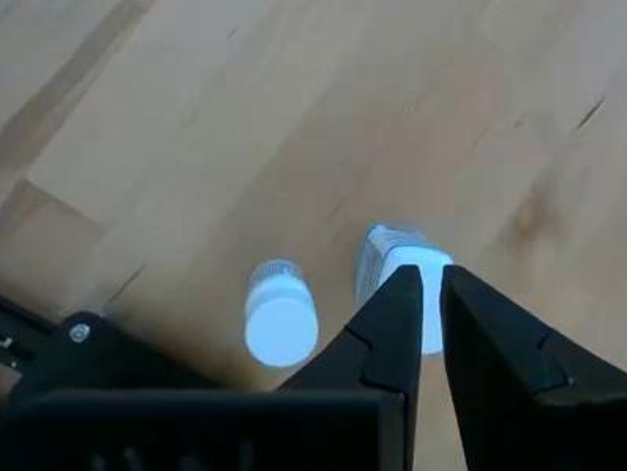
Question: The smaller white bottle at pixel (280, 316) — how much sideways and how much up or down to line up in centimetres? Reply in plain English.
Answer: Approximately 5.6 centimetres left and 7.1 centimetres down.

